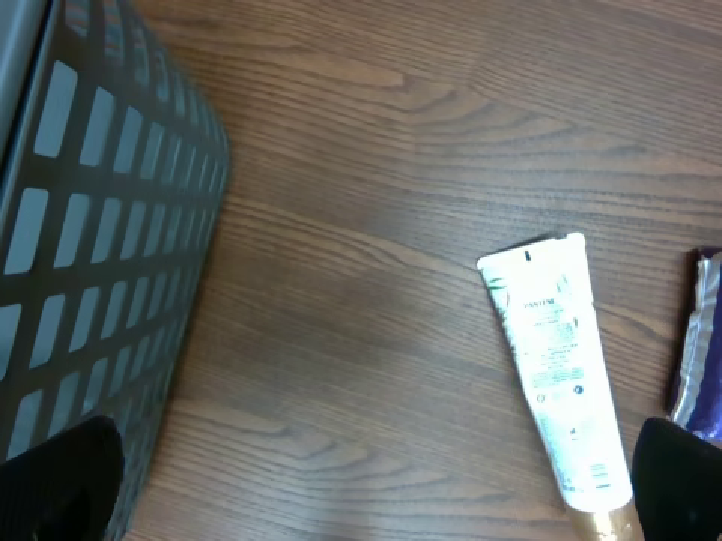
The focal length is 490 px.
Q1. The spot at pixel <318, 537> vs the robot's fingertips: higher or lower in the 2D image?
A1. Lower.

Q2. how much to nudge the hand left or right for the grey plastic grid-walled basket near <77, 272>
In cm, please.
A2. Left by 11 centimetres.

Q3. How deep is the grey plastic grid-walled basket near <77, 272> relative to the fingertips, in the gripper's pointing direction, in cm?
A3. 9 centimetres.

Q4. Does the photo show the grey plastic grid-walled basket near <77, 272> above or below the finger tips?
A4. Above.

